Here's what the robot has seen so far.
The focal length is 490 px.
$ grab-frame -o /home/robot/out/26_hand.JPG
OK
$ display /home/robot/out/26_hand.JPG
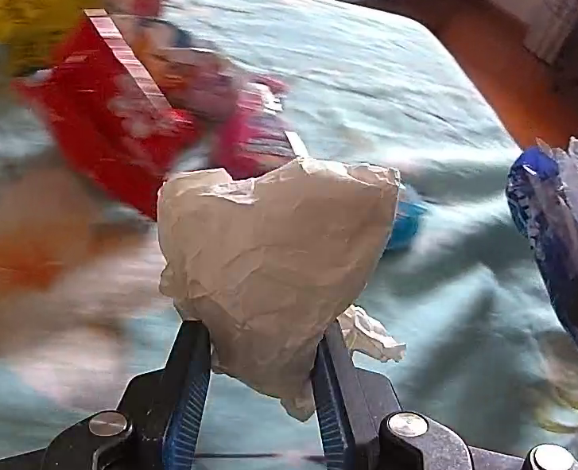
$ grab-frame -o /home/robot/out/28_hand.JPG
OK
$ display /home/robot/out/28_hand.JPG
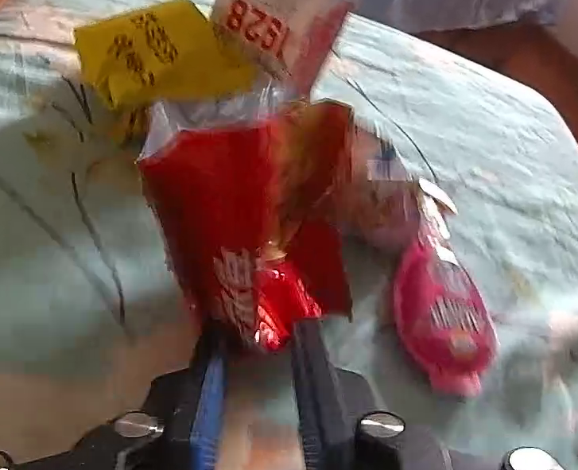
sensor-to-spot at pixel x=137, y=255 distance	15.4 cm
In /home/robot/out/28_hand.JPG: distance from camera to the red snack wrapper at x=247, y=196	10.5 cm
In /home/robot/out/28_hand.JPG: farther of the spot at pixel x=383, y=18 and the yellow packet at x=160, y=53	the spot at pixel x=383, y=18
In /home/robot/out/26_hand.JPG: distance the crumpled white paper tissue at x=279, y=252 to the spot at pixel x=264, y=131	13.2 cm
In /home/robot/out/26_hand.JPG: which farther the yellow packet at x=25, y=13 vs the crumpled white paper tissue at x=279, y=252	the yellow packet
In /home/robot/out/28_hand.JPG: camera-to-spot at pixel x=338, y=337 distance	16.2 cm
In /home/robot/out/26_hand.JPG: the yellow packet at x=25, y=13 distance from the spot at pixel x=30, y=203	10.4 cm
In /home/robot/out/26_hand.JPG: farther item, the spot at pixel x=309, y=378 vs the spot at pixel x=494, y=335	the spot at pixel x=494, y=335
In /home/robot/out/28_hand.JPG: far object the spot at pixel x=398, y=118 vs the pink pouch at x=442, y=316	the spot at pixel x=398, y=118
